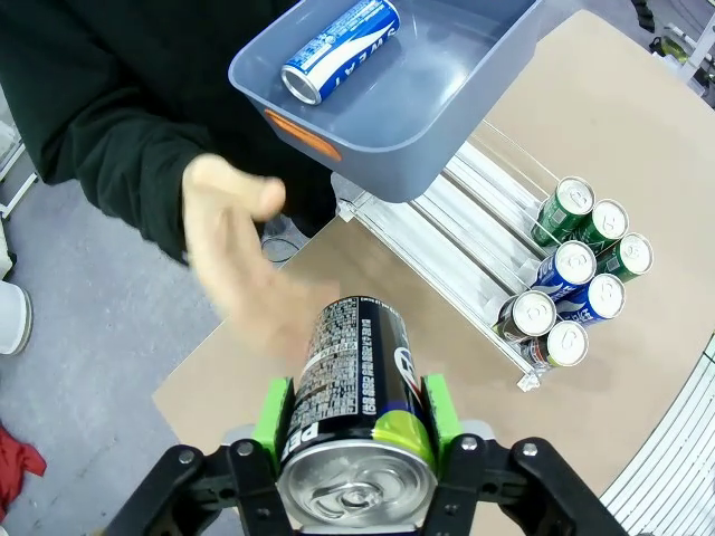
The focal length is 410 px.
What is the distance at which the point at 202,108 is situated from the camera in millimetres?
460

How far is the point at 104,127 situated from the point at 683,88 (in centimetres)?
104.5

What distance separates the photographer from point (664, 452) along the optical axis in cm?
47.7

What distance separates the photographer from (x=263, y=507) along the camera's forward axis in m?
0.080

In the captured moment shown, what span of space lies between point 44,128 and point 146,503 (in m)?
0.445

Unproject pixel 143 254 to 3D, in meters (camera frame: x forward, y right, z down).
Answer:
(1.652, -0.986, -0.076)

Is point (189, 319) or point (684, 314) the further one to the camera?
point (189, 319)

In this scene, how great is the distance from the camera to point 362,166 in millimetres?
293

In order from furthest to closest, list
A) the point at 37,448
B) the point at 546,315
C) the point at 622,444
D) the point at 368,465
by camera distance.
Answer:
the point at 37,448 > the point at 622,444 > the point at 546,315 > the point at 368,465

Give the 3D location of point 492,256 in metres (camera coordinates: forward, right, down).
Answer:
(0.565, 0.193, -0.021)

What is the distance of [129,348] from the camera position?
60.26 inches

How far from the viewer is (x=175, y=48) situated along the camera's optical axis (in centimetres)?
37.9

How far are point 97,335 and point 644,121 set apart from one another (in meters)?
2.087

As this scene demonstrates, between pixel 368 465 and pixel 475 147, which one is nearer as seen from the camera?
pixel 368 465

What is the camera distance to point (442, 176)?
608 millimetres

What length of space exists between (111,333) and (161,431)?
1.664ft

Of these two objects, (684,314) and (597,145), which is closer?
(684,314)

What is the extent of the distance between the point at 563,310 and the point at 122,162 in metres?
0.536

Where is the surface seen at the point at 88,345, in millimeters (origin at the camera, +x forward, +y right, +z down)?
(1557, -1265, 350)

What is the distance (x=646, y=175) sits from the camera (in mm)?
569

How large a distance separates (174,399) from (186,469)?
564 mm

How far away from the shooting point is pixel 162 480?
86 mm

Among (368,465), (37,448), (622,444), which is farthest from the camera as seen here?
(37,448)
